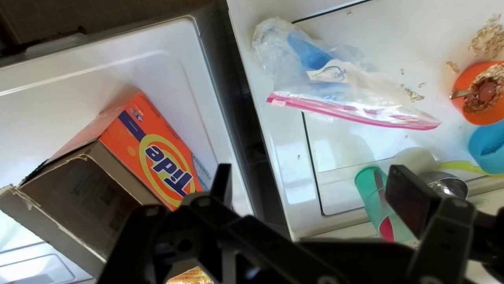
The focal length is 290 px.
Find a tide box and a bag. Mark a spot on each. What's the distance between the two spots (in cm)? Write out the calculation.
Tide box: at (125, 167), depth ≈ 36.8 cm
Bag: at (329, 84), depth ≈ 33.9 cm
Gap in the image plane ≈ 27.2 cm
Depth gap = 36.8 − 33.9 = 2.9 cm
Straight-line distance = √(gap in the image plane² + depth gap²) = √(27.2² + 2.9²) = 27.4 cm
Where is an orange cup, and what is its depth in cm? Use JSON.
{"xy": [489, 116], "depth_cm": 52.6}
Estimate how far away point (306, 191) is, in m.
0.638
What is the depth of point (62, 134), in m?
0.536
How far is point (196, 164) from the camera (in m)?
0.565
